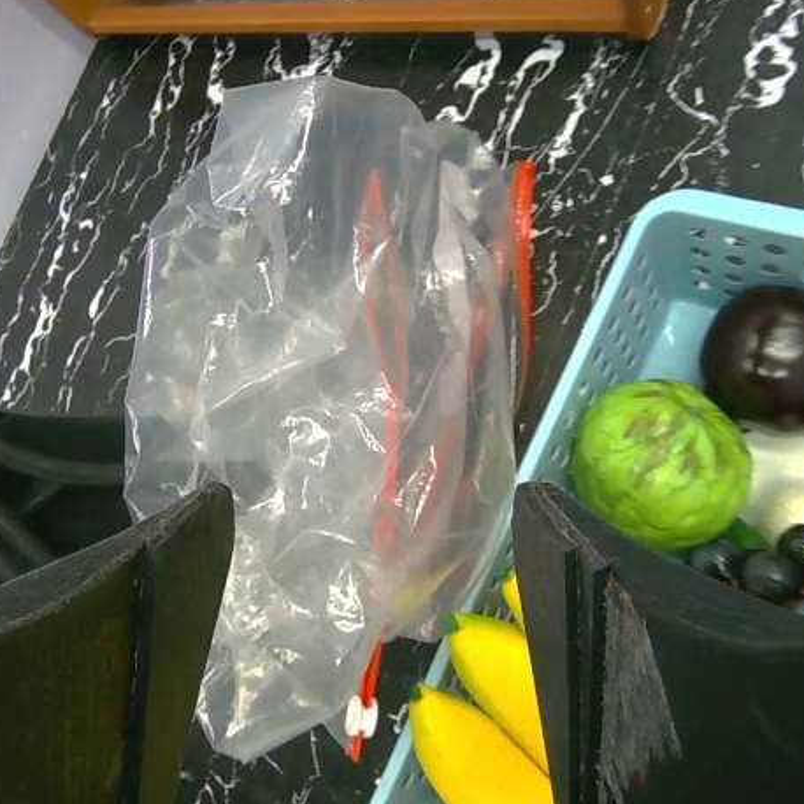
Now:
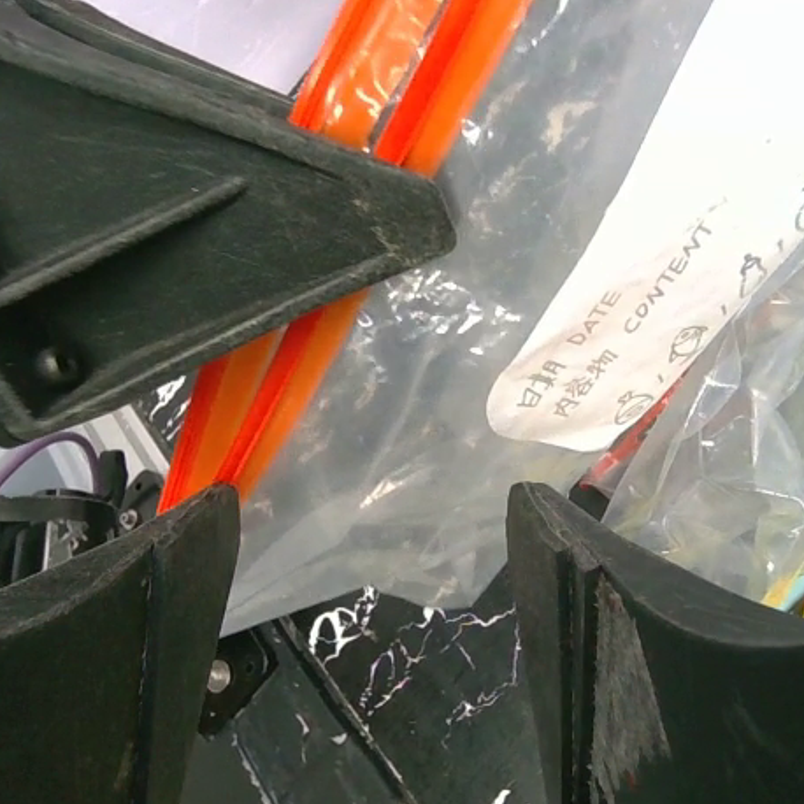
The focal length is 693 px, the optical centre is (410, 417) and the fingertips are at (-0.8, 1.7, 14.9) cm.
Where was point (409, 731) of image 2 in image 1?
out of view
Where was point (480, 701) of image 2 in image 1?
[294, 802]
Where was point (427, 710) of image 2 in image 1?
out of view
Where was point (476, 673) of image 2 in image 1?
[285, 776]
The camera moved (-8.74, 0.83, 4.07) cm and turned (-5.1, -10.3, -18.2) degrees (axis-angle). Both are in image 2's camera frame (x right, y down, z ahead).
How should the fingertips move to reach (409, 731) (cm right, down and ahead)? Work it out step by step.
Match in image 1: out of view, so can't triangulate
Depth by eye ≈ 37.1 cm
Right of the camera = (x - centre x) * depth / focal length = (409 - 410) * 37.1 / 693 = -0.1 cm
Down from the camera = (y - centre y) * depth / focal length = (731 - 417) * 37.1 / 693 = 16.8 cm
Offset = (right, down, depth) - fingertips = (-0.1, 16.8, 37.1) - (-0.8, 1.7, 14.9) = (0.7, 15.1, 22.2) cm
Would the fingertips close on that exact spot? no
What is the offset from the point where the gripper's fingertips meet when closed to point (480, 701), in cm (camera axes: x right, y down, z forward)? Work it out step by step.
Match in image 1: (294, 802)
Lens distortion: small
With the camera's turn undone = (294, 802) rotated by (5.1, 10.3, 18.2) degrees = (323, 685)
Parallax in x = 323 - 480 = -157 px
Pixels from centre = 323 - 410 = -87 px
Depth = (focal length * move right - pixels from centre * move ahead) / parallax = (693 * (-8.74) - (-87) * 4.07) / (-157) = (-6056.82 - (-354.09)) / (-157) = -5702.73 / (-157) = 36.3 cm
Right of the camera = (x - centre x) * depth / focal length = (480 - 410) * 36.3 / 693 = 3.7 cm
Down from the camera = (y - centre y) * depth / focal length = (701 - 417) * 36.3 / 693 = 14.9 cm
Offset = (right, down, depth) - fingertips = (3.7, 14.9, 36.3) - (-0.8, 1.7, 14.9) = (4.5, 13.2, 21.4) cm
Would the fingertips close on that exact spot? no
